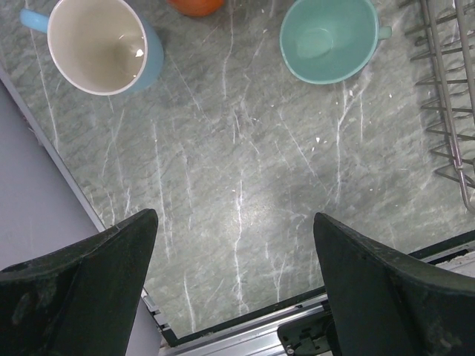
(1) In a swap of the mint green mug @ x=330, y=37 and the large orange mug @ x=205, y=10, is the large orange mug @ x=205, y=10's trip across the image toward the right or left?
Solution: right
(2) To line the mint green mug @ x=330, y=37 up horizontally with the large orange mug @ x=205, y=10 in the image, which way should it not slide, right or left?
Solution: right
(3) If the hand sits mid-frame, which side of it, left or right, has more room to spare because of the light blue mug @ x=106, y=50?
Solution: right
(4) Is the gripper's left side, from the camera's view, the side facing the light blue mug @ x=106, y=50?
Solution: yes
